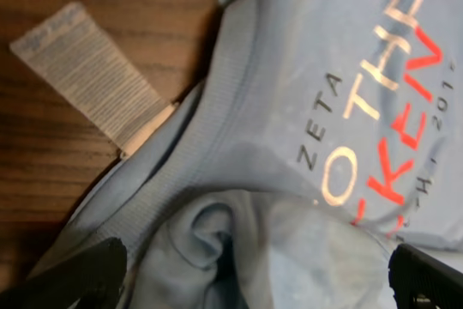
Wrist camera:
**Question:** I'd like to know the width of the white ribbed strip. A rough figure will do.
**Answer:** Roughly 3 centimeters

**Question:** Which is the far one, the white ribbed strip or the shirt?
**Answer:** The shirt

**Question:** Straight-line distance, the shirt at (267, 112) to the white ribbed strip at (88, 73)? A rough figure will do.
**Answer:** Roughly 8 centimeters

